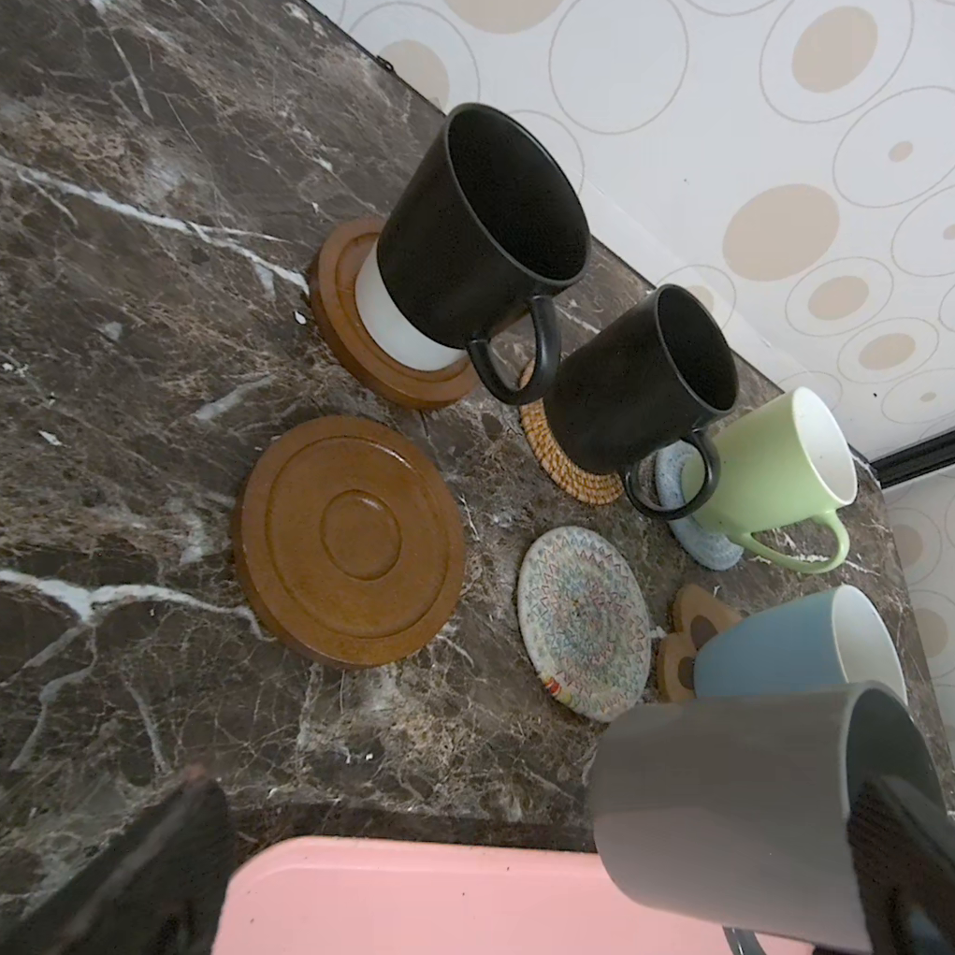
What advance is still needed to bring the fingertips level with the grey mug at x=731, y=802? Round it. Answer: 3 inches
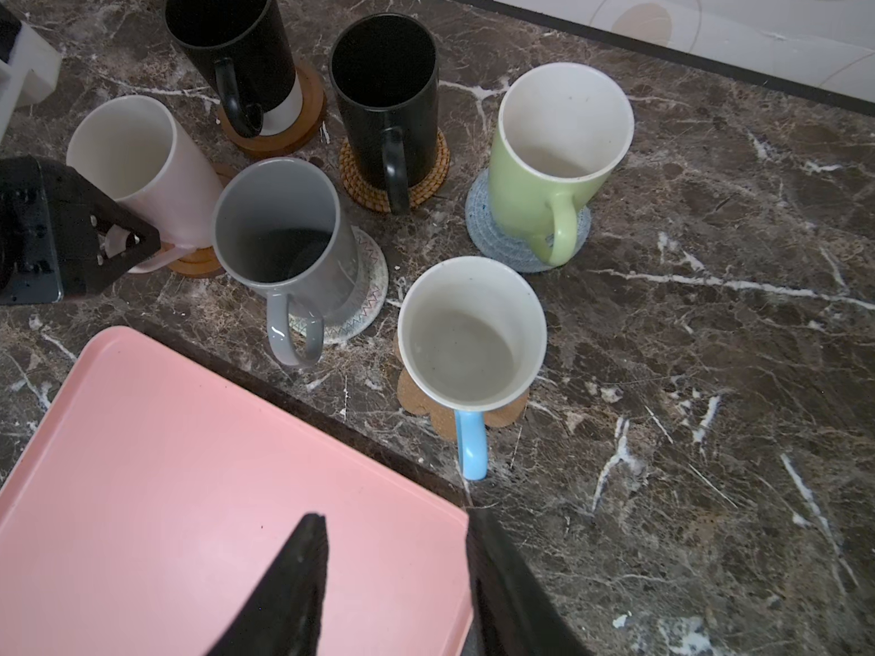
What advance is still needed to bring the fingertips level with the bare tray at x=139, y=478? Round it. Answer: 7 inches
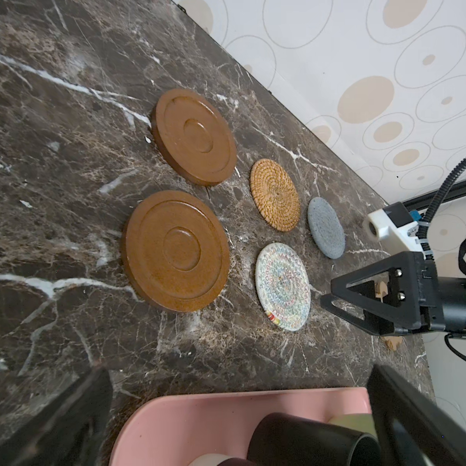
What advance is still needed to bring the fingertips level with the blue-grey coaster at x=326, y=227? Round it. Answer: 14 inches
